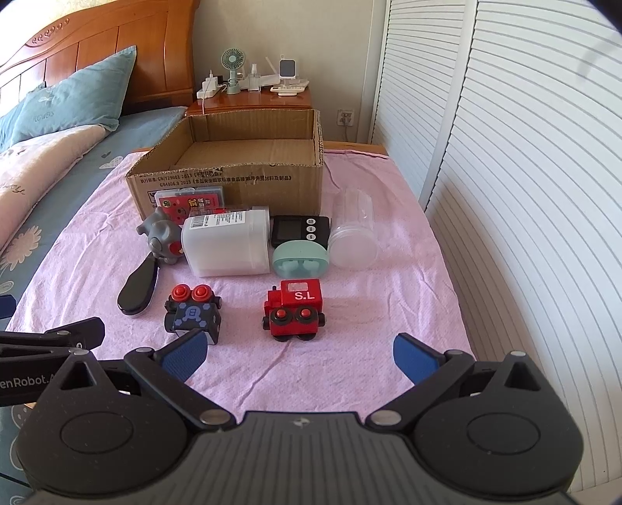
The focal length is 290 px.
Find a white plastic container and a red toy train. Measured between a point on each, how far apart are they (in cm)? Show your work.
White plastic container: pixel (229, 242), depth ≈ 26.5 cm
Red toy train: pixel (292, 309), depth ≈ 24.7 cm
Offset in the image plane ≈ 8.3 cm
Depth offset = 26.5 - 24.7 = 1.8 cm
Total distance = √(offset in the image plane² + depth offset²) = √(8.3² + 1.8²) = 8.5 cm
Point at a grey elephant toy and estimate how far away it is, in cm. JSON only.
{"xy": [163, 234], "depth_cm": 27.7}
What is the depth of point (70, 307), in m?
0.262
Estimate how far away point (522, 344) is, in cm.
35.9
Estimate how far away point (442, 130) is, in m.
0.595
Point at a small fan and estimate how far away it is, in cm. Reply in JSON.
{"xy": [232, 60], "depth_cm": 95.2}
